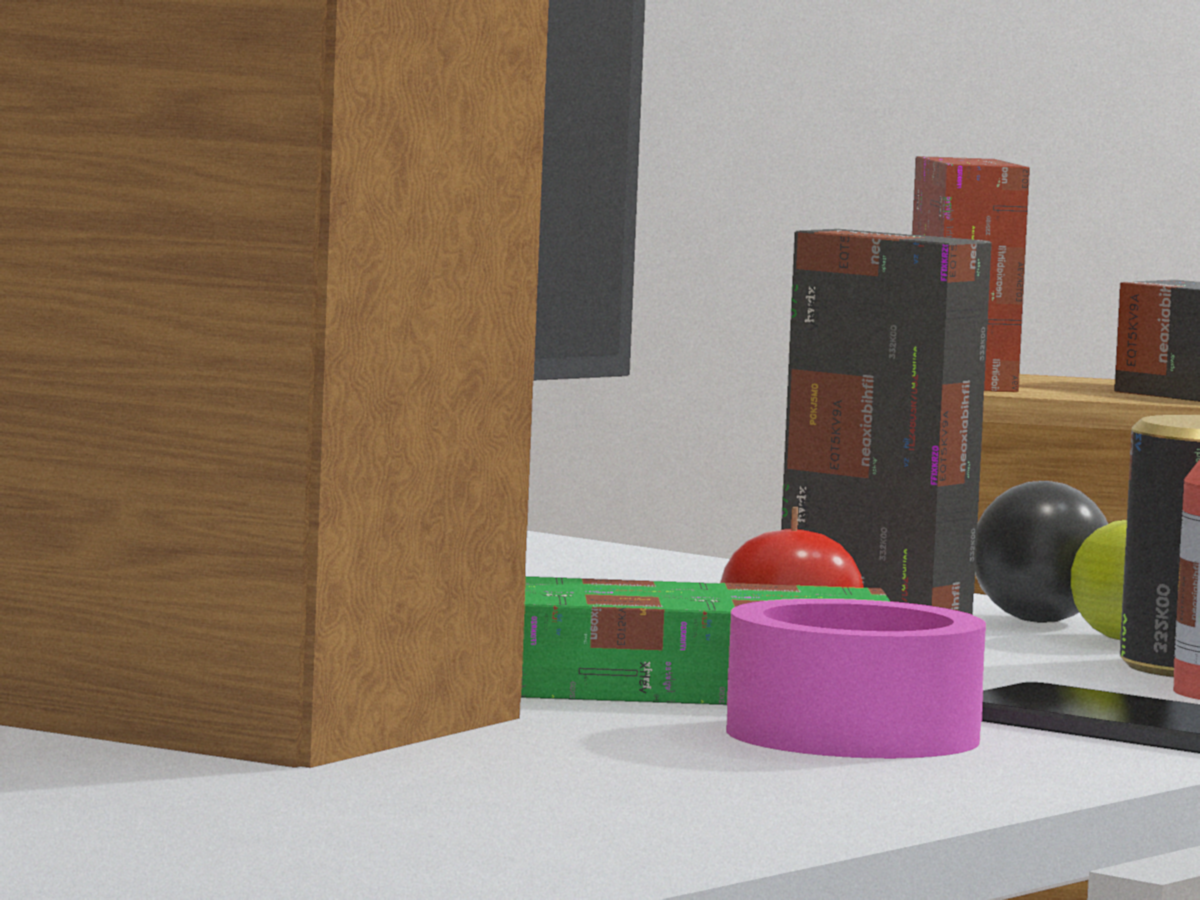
The camera sees pixel (850, 572) at a depth of 2.07 metres.
The range from the camera to the box at (889, 406) is 2.13 metres.
A string stretched from pixel (828, 675) to the box at (889, 406) would measure 0.30 metres.
Looking through the camera, the ball at (1034, 549) is about 2.21 metres away.
Pixel (496, 691) lies at roughly 1.89 metres from the camera.
Pixel (324, 591) is at a depth of 1.77 metres.
Pixel (104, 537) appears at a camera distance of 1.81 metres.
